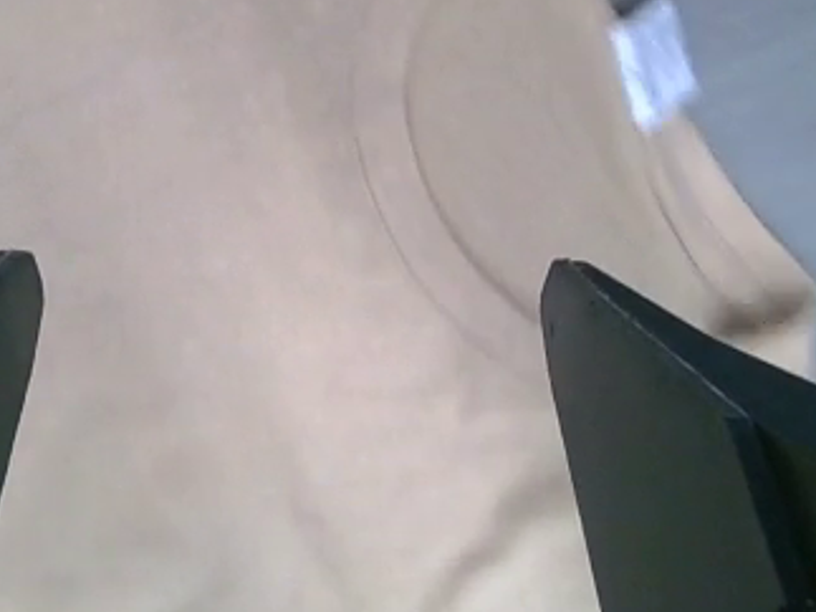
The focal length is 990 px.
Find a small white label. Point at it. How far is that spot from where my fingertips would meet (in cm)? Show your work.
Where the fingertips would meet: pixel (283, 280), depth ≈ 14.9 cm
Small white label: pixel (655, 61), depth ≈ 30.4 cm
Ahead = object depth − fingertip depth = 30.4 − 14.9 = 15.5 cm
Right of the fingertips ≈ 11.2 cm
Down from the fingertips ≈ -4.8 cm
Straight-line distance = √(ahead² + right² + down²) = √(15.5² + 11.2² + (-4.8)²) = 19.7 cm
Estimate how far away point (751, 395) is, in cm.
9.2
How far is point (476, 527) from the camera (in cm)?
32.9
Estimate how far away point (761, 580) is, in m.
0.080
